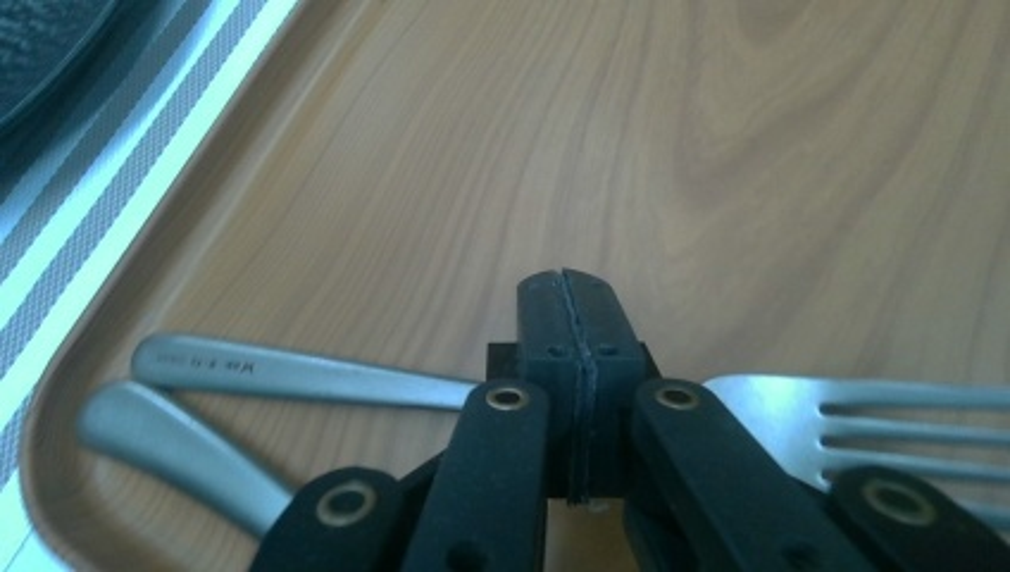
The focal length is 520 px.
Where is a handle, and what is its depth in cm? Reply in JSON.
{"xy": [134, 425], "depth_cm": 11.8}
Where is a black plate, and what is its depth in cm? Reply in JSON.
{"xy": [51, 29], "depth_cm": 17.4}
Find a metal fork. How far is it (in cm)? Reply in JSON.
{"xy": [801, 413], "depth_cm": 8.1}
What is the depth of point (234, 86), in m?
0.163
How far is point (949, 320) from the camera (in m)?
0.098
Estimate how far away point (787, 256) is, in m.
0.109
